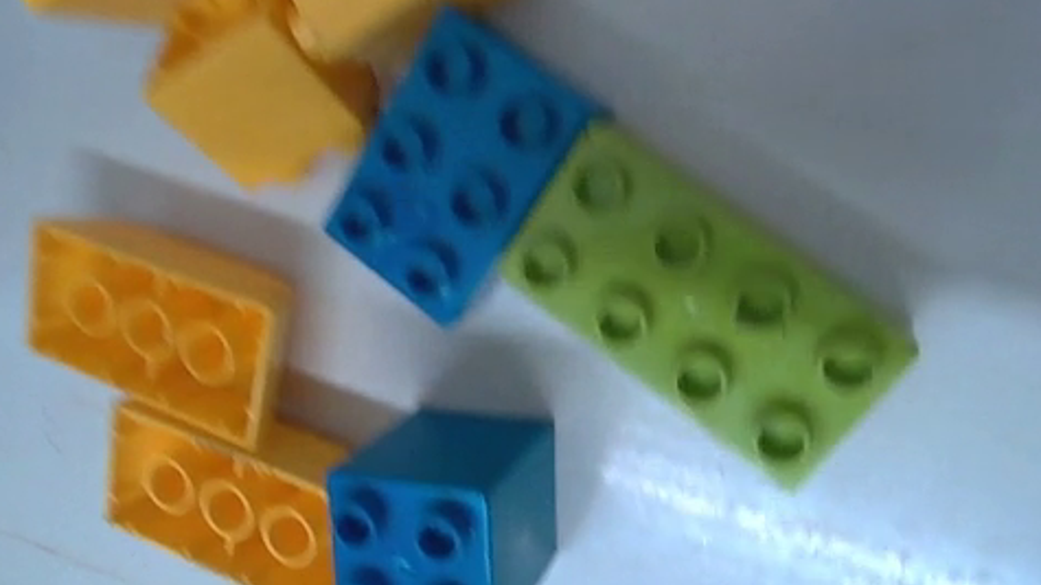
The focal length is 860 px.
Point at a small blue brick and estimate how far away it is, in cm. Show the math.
Location: (476, 130)
Edges: (376, 269), (528, 58)
Apparent size = sqrt((528 - 376)^2 + (269 - 58)^2) = 260 px
Physical size: about 4.7 cm
Depth = focal length * physical size / apparent size = 860 * 4.7 / 260 = 15.5 cm
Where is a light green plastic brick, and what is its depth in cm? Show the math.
Location: (700, 301)
Edges: (546, 191), (858, 417)
Apparent size = sqrt((858 - 546)^2 + (417 - 191)^2) = 385 px
Physical size: about 6.3 cm
Depth = focal length * physical size / apparent size = 860 * 6.3 / 385 = 14.1 cm
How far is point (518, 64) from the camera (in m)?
0.14
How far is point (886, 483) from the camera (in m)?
0.16
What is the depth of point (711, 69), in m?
0.15
